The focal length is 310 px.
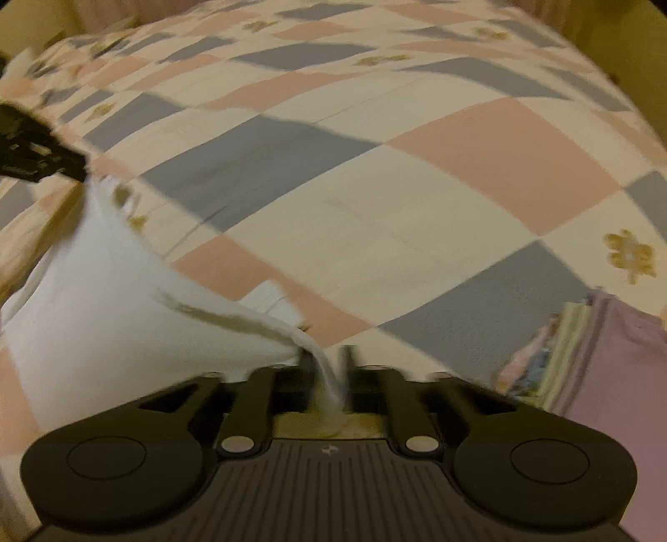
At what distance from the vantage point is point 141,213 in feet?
0.78

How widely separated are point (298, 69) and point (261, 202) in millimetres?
240

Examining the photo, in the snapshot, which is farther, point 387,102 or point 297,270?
point 387,102

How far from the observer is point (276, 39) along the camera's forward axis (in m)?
0.40

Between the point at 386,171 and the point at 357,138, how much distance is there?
4.1 centimetres

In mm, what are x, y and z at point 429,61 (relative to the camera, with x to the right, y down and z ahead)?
(113, -261, 282)

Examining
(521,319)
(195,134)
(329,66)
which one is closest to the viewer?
(521,319)

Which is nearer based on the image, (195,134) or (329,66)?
(195,134)

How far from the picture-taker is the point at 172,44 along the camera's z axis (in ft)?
1.46

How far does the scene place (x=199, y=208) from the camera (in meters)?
0.23

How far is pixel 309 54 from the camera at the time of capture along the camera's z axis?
1.161 ft

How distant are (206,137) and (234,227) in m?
0.13

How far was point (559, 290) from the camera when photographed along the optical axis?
0.18 meters

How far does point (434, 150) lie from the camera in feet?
0.69

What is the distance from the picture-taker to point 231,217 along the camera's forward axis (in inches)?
8.86

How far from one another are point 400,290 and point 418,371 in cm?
5.2

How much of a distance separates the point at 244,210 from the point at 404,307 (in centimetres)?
13.7

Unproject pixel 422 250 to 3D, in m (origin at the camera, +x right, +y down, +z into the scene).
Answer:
(0.059, -0.022, 0.197)

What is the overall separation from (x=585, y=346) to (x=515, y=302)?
59 mm

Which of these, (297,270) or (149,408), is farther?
(297,270)

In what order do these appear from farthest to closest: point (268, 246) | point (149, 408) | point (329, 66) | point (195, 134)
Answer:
point (329, 66)
point (195, 134)
point (268, 246)
point (149, 408)

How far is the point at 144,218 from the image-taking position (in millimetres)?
235

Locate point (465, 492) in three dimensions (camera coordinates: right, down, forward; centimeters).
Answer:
(2.3, 3.7, 4.2)
